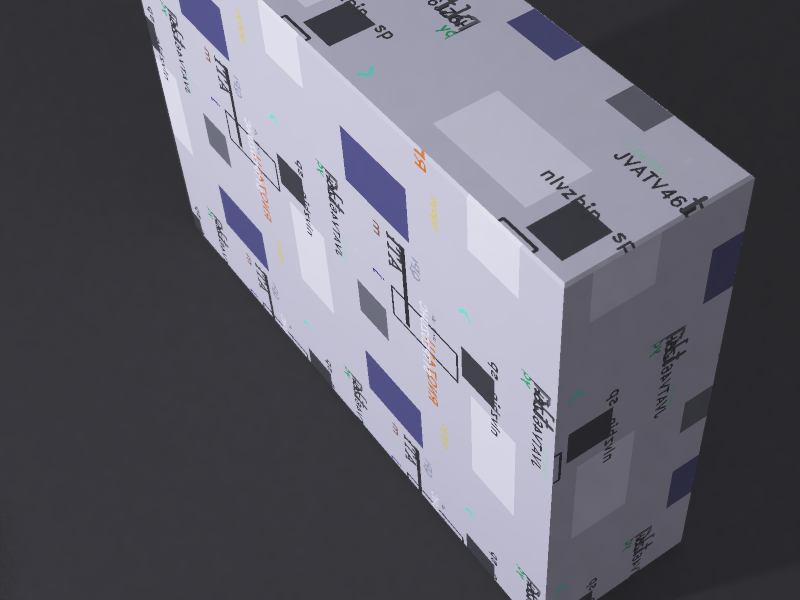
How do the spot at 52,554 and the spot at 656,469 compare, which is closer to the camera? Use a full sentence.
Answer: Of the spot at 52,554 and the spot at 656,469, the lower depth value goes to the spot at 656,469.
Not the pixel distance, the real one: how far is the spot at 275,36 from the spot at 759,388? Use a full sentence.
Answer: The direct distance between the spot at 275,36 and the spot at 759,388 works out to 8.4 inches.
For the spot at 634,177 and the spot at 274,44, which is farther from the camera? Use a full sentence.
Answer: Depth comparison of the spot at 634,177 and the spot at 274,44: the farther is the spot at 274,44.
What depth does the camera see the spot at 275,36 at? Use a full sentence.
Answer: The spot at 275,36 is at a depth of 14.0 inches.
